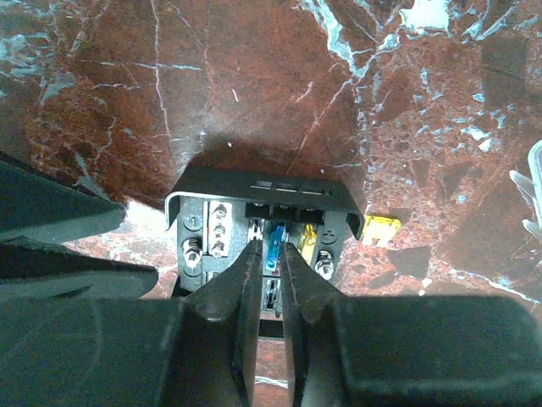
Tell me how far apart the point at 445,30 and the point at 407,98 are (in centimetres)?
3.0

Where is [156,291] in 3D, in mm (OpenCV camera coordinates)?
(-73, 53, 207)

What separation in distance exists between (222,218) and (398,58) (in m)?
0.106

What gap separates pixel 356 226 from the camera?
0.494 feet

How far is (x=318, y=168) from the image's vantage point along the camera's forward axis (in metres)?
0.170

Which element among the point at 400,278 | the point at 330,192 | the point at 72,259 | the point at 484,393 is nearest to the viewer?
the point at 484,393

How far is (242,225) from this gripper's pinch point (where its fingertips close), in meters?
0.014

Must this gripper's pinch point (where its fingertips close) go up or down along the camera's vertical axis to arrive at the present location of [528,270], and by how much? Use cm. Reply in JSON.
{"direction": "down", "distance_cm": 2.2}

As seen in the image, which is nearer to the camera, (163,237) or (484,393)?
(484,393)

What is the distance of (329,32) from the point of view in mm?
141

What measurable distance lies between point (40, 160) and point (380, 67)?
171mm

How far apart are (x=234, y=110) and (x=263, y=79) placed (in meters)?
0.020

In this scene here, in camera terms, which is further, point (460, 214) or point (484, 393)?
point (460, 214)

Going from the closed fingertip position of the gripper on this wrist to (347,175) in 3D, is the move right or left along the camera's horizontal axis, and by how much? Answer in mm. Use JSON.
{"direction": "right", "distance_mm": 44}

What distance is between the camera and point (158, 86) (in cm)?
15.0

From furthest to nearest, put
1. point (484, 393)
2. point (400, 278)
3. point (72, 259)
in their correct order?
point (400, 278)
point (72, 259)
point (484, 393)

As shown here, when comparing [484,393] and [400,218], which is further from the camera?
[400,218]

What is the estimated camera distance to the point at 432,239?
0.191 metres

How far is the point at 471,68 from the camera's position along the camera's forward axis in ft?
0.486

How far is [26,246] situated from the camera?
10.5 cm

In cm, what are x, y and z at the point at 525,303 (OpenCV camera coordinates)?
(16.5, 6.3, 21.5)

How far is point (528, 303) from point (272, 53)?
8.79 inches

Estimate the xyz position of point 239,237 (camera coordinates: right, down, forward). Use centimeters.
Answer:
(-1.6, 1.5, 15.9)

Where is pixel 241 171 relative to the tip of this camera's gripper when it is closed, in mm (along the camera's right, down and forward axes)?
(-10, -35, 19)

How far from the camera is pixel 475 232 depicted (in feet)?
0.619

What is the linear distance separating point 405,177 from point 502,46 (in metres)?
0.070

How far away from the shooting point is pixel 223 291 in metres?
0.087
